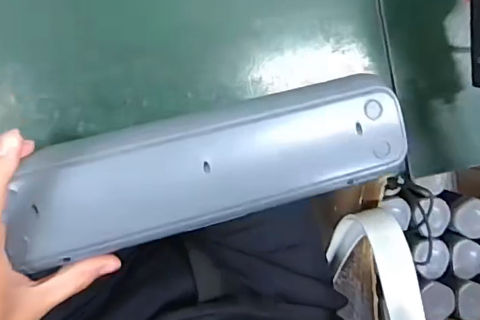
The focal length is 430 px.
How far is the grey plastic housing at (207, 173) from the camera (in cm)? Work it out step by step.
Edges: (5, 223), (400, 109)
Actual size ~ 30.6 cm
Size in the image = sqrt((400 - 5)**2 + (223 - 109)**2) = 411 px
Distance = focal length * actual size / size in the image = 430 * 30.6 / 411 = 32.0 cm
